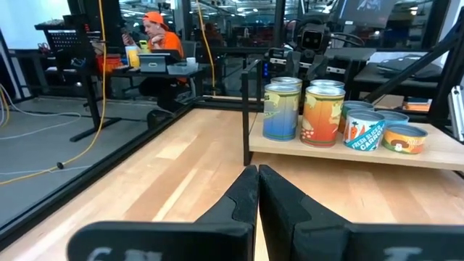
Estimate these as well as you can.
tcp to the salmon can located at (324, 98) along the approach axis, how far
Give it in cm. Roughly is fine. Moving straight along its axis, the tool tip reaches the level of the salmon can located at (324, 98) after 30 cm.
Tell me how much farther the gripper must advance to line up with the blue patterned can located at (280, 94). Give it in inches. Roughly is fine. The fingertips would come level with the blue patterned can located at (280, 94) after a forward move of 13 in.
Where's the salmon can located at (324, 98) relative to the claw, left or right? To reach the salmon can located at (324, 98), the hand has to go right.
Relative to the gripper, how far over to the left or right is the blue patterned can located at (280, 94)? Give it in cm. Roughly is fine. Measured left/right from the fingertips, the blue patterned can located at (280, 94) sits 7 cm to the right.
